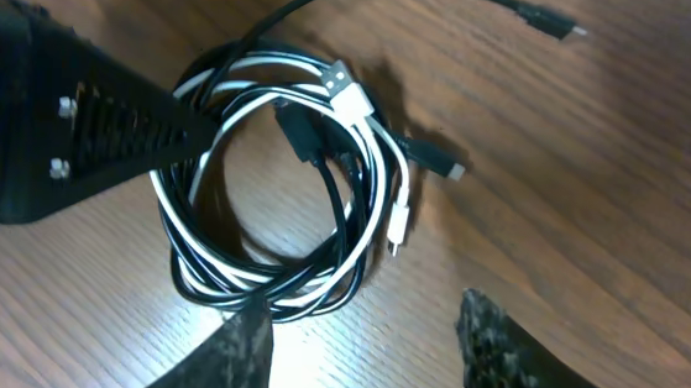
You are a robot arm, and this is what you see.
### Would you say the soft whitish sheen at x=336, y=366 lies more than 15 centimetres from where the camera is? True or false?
true

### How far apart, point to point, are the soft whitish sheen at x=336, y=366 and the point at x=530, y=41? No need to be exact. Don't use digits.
eighteen centimetres

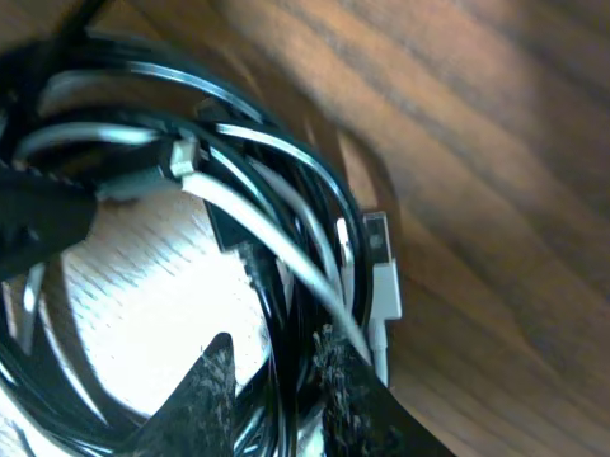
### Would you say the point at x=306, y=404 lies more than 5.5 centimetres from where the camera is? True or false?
true

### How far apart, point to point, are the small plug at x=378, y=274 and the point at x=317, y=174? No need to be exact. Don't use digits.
three centimetres

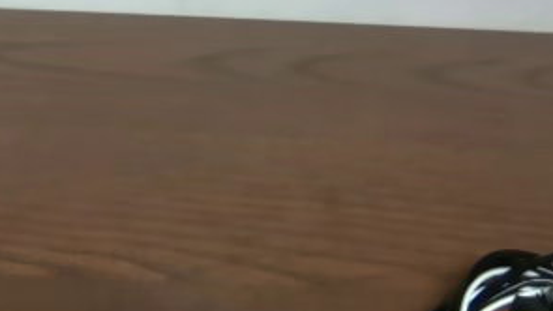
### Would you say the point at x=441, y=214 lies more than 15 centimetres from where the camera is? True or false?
true

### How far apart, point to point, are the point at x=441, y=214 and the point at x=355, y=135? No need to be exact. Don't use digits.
nine centimetres

